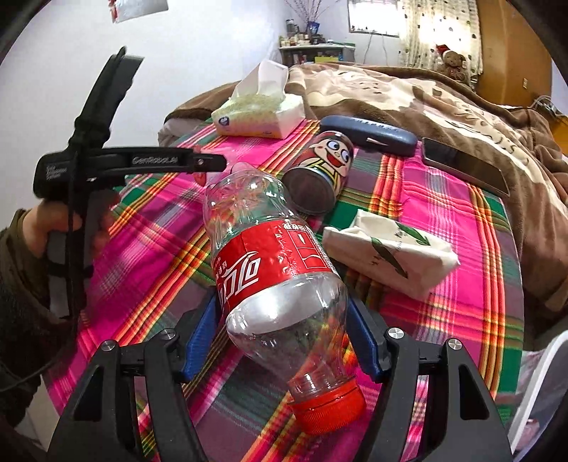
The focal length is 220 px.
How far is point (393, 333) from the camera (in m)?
0.072
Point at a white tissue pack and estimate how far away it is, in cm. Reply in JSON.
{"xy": [259, 108], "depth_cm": 30.6}
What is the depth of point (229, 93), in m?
0.542
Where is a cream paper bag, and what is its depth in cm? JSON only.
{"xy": [409, 260], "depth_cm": 11.9}
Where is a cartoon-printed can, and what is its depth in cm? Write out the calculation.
Position in the image: (314, 182)
Edges: (298, 155), (342, 188)
Size in the image = √((342 - 298)² + (188 - 155)²) = 55 px
True size ≈ 5.0 cm
Distance from the camera = focal length · true size / size in the image = 220 · 5.0 / 55 = 20.0 cm
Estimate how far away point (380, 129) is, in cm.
26.6
